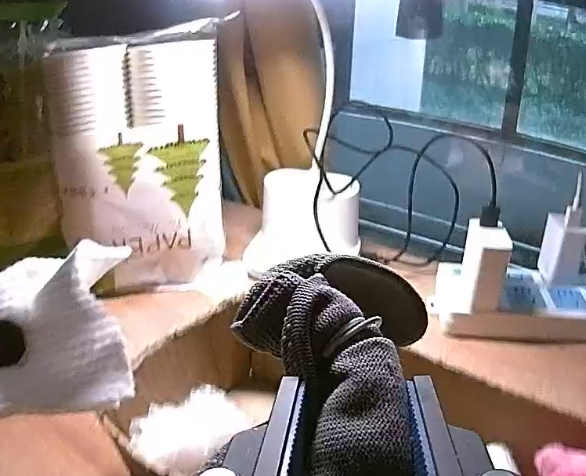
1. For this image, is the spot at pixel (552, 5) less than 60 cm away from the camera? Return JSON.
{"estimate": true}
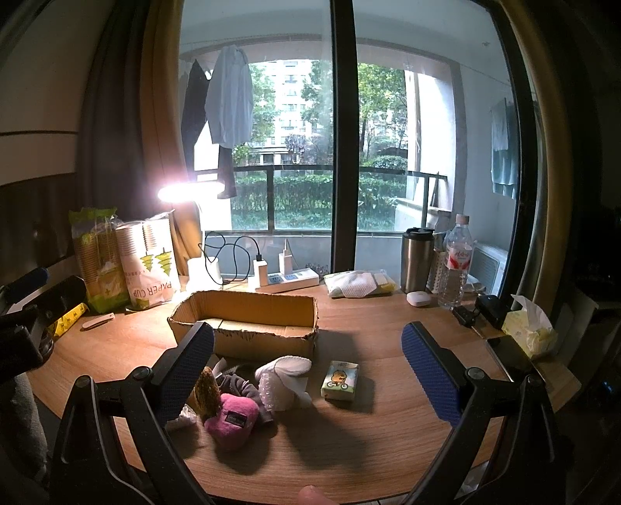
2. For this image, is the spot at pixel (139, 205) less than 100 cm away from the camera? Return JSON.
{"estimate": true}
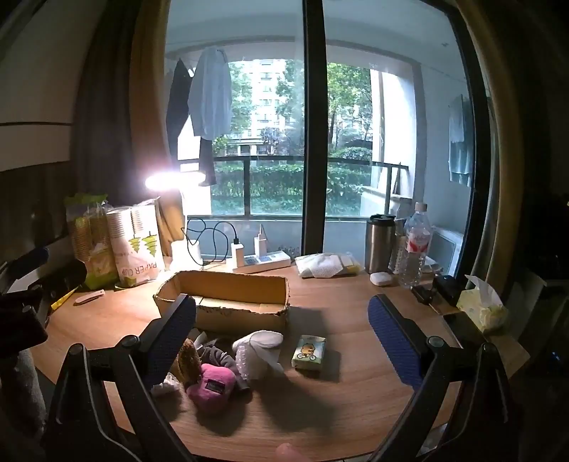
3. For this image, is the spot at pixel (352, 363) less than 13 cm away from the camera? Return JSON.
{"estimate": false}
